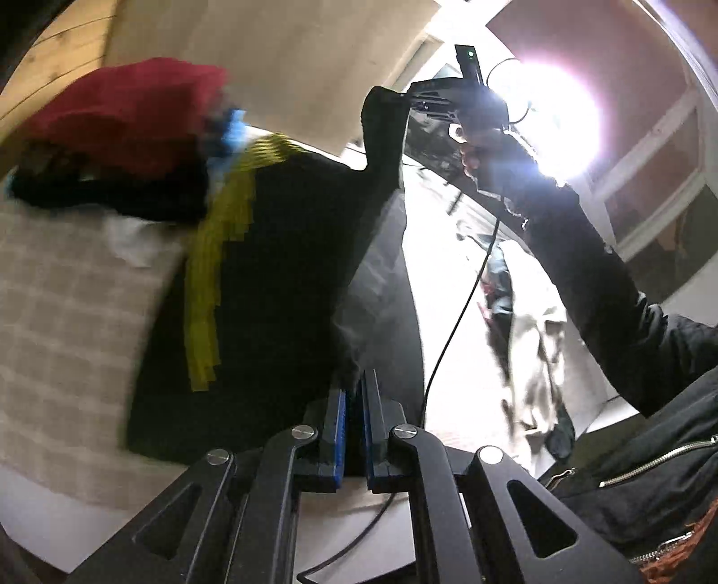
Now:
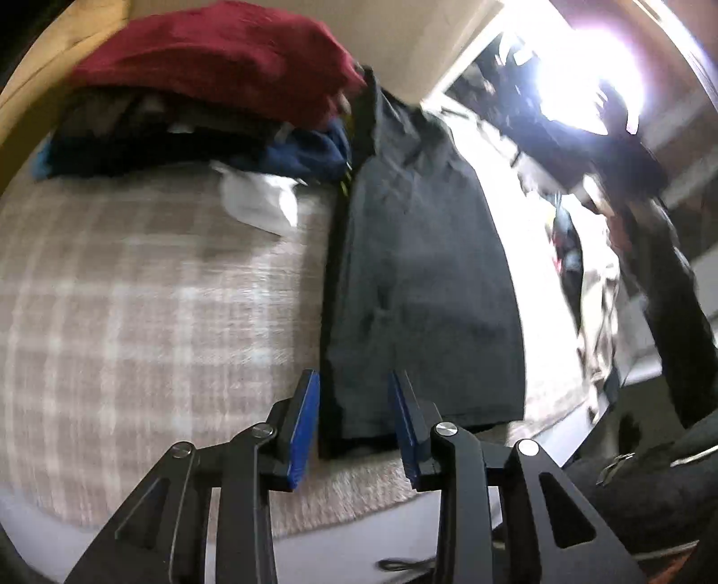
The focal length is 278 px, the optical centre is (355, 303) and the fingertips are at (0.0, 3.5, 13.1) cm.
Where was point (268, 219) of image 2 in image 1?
[130, 253]
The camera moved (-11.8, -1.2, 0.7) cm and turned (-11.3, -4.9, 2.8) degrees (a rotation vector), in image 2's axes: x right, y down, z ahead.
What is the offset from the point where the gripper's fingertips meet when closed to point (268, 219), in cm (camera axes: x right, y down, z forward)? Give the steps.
Same point in image 1: (130, 253)
Lens distortion: too large to triangulate
Depth by eye ≈ 16.4 cm
Right of the camera ≈ -5.5 cm
Down from the camera ≈ -5.3 cm
From the fingertips = (right, down, depth) − fingertips = (-5.5, -5.3, 16.4) − (0.0, 3.5, 13.1) = (-5.5, -8.8, 3.3) cm
Would closing now pinch that exact spot? no
